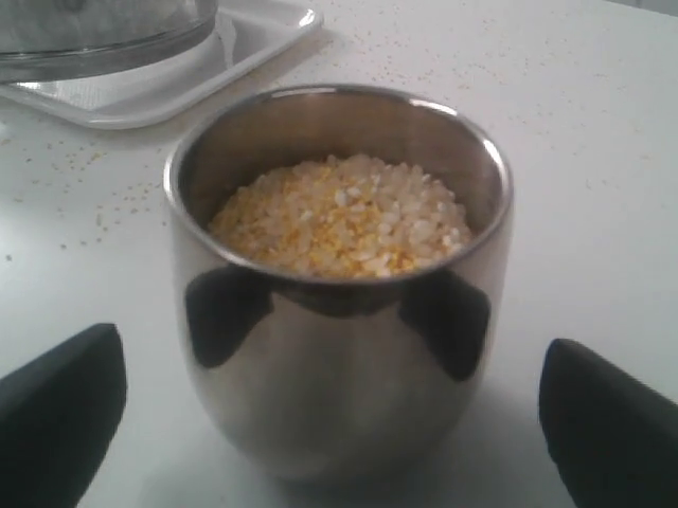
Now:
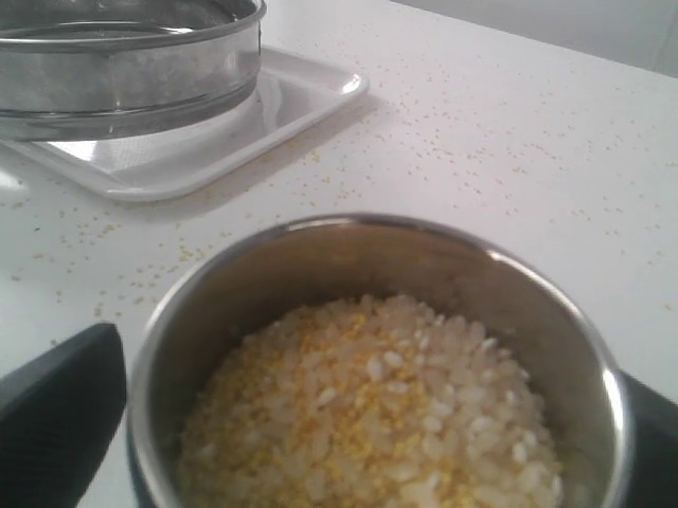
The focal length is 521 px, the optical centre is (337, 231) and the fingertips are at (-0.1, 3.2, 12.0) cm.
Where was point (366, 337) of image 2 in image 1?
[332, 180]
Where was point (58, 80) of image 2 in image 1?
[31, 19]
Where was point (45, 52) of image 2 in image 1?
out of view
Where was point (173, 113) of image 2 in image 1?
[139, 51]
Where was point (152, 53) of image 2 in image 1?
out of view
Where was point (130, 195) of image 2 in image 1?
[112, 123]
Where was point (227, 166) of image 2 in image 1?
[199, 94]
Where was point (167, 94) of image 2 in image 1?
[134, 31]
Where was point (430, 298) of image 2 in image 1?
[381, 155]
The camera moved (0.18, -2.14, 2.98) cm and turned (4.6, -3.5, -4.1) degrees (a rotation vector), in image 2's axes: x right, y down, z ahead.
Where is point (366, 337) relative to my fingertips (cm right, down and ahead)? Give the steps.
Same point in image 1: (332, 180)
Lens distortion: small
Corrected for the turn = (332, 180) rotated by (-4.6, 3.5, 4.1) degrees = (366, 223)
Parallax in y = 223 - 337 = -114 px
Pixels from centre = 223 - 231 = -8 px
Depth = (focal length · move down - pixels from centre · move ahead) / parallax = (521 · (-2.14) - (-8) · 2.98) / (-114) = (-1114.94 - (-23.84)) / (-114) = -1091.1 / (-114) = 9.6 cm
Right of the camera = (x - centre x) · depth / focal length = (366 - 337) · 9.6 / 521 = 0.5 cm
Down from the camera = (y - centre y) · depth / focal length = (337 - 231) · 9.6 / 521 = 2.0 cm
From the fingertips = (right, down, depth) - fingertips = (0.5, 2.0, 9.6) - (-0.1, 3.2, 12.0) = (0.6, -1.2, -2.4) cm
Is that point where the fingertips would close? no
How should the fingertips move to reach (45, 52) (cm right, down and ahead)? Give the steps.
Same point in image 1: out of view, so can't triangulate
Depth by eye ≈ 22.9 cm
Right of the camera ≈ -12.7 cm
Down from the camera ≈ -7.8 cm
From the fingertips = (right, down, depth) - fingertips = (-12.7, -7.8, 22.9) - (-0.1, 3.2, 12.0) = (-12.6, -11.0, 10.9) cm
Is that point where the fingertips would close? no
